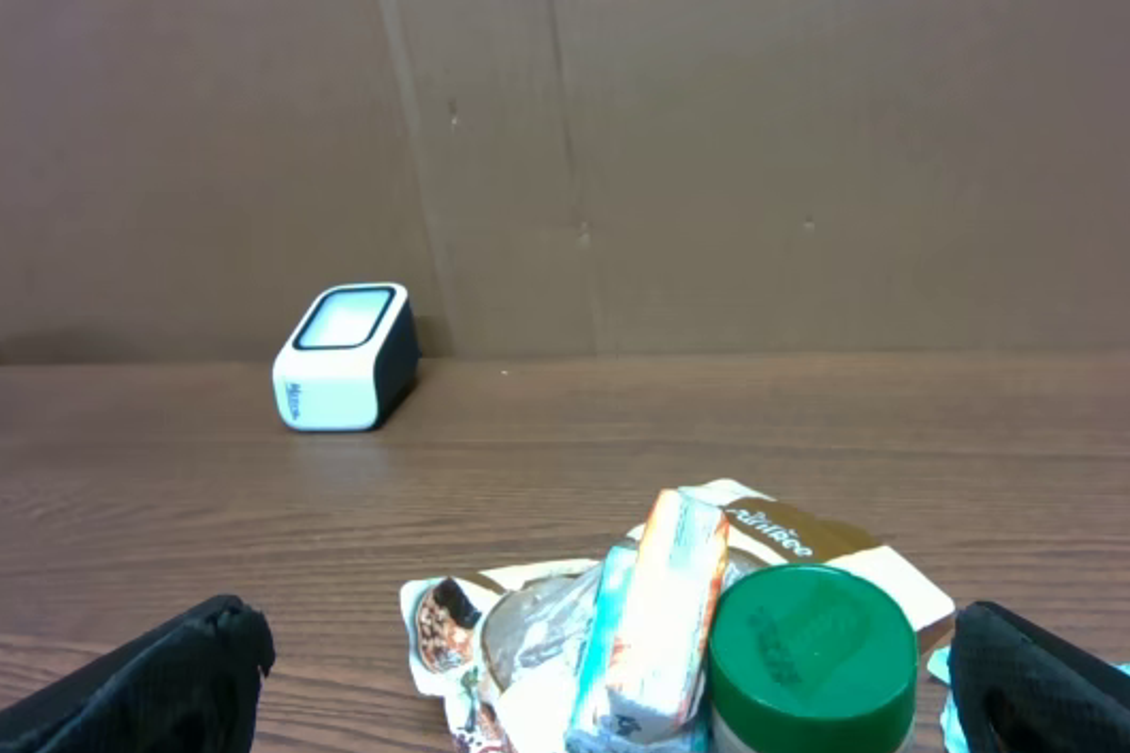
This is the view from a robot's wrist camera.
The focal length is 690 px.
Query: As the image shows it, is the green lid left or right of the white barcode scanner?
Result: Right.
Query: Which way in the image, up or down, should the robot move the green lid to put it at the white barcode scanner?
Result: Up.
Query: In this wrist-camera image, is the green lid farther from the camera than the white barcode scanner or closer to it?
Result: Closer.
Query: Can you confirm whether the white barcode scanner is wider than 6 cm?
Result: Yes.
